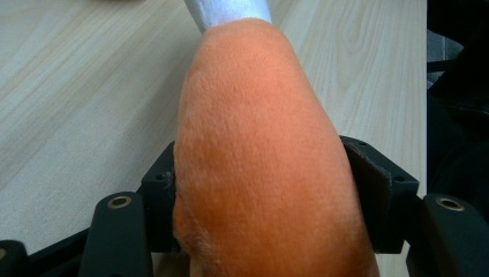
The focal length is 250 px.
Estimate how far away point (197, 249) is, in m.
0.06
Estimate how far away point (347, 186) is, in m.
0.07
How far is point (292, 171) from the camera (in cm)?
6.4
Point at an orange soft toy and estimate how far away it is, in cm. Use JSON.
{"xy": [269, 221], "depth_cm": 6.0}
